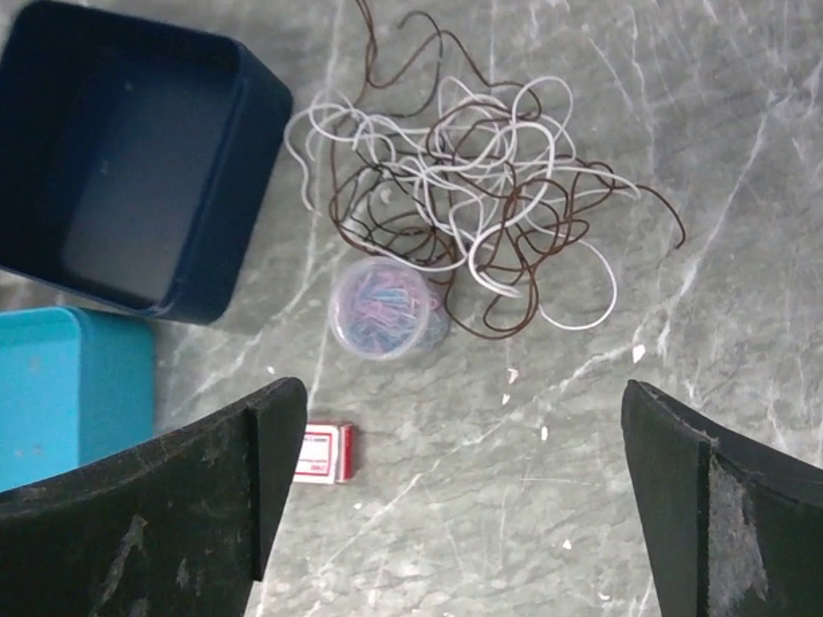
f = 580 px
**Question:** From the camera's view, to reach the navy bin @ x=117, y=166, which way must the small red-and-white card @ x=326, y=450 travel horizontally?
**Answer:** Left

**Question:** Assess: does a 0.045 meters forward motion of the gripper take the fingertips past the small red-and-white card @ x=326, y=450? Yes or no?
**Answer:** No

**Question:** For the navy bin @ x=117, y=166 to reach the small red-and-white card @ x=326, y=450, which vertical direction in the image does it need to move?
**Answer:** Down

